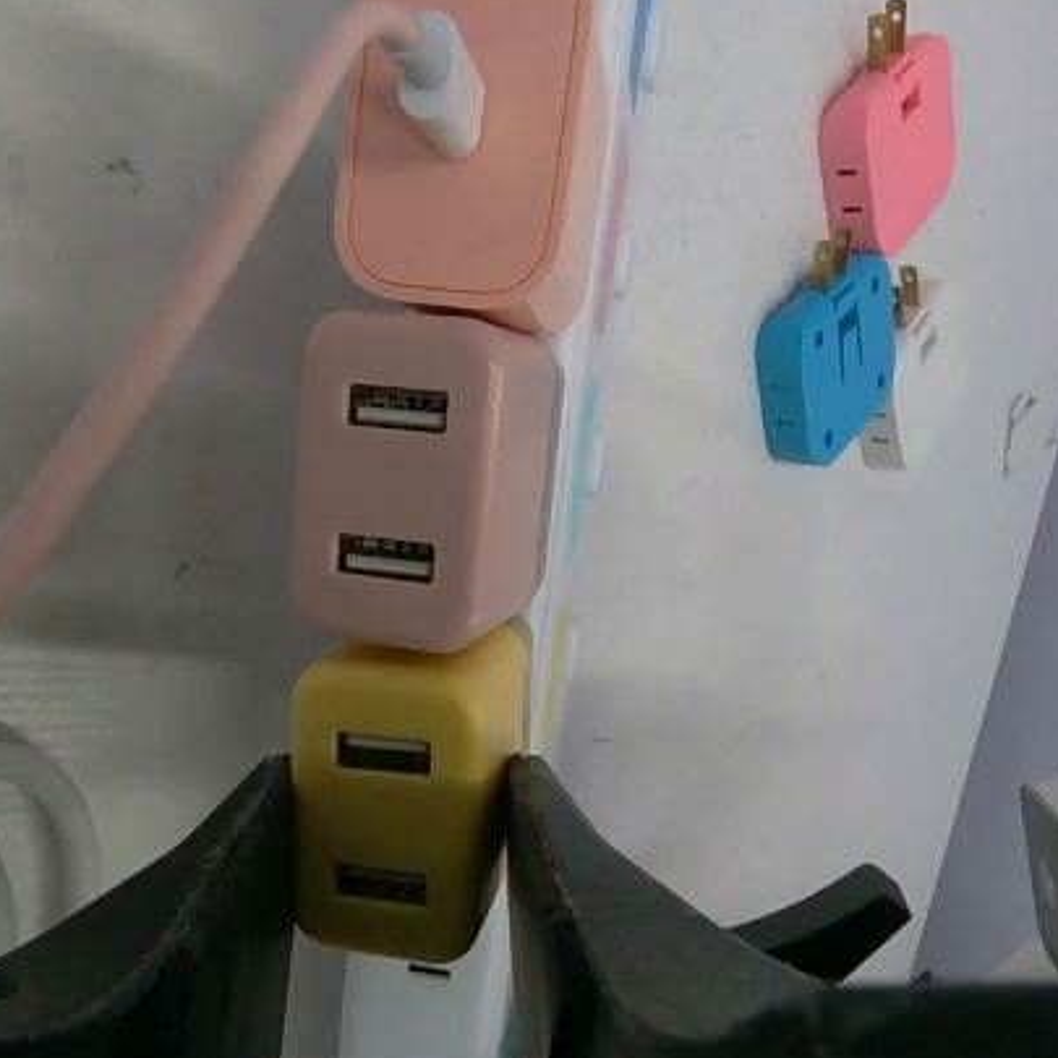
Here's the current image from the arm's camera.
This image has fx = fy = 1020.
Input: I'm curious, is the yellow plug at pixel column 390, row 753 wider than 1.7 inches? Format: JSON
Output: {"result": false}
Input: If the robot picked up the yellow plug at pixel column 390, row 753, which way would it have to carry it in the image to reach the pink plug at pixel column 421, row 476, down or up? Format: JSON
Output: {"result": "up"}
